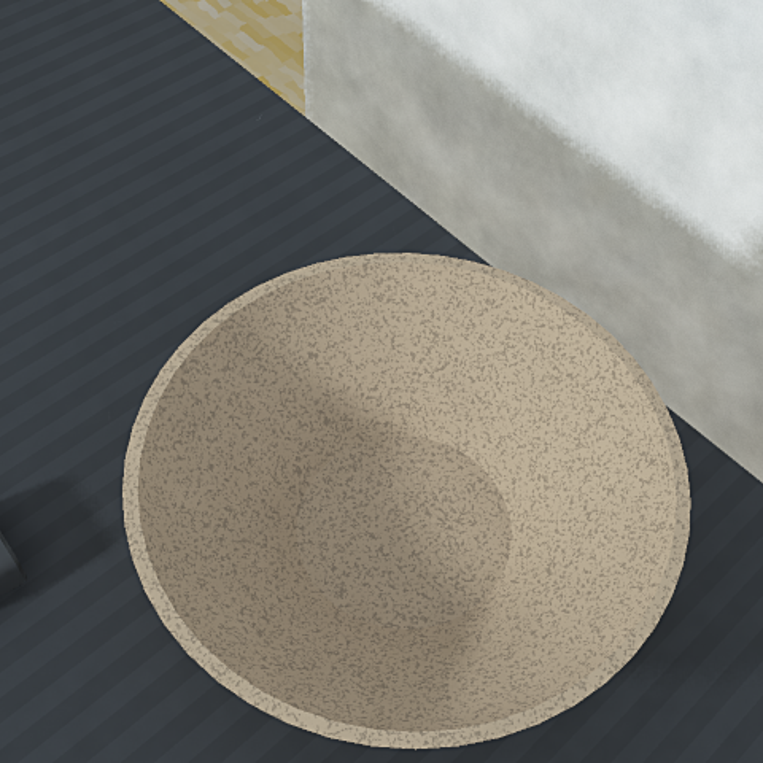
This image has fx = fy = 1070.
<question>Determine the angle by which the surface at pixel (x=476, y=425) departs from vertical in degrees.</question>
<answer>51 degrees</answer>
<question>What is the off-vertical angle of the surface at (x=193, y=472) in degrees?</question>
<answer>46 degrees</answer>
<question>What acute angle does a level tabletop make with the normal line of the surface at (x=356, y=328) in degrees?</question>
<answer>47 degrees</answer>
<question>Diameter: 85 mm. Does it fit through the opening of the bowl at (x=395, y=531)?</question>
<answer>yes</answer>
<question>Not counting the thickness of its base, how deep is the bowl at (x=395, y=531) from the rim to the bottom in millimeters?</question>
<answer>47 mm</answer>
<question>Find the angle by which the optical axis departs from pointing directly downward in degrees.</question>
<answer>35 degrees</answer>
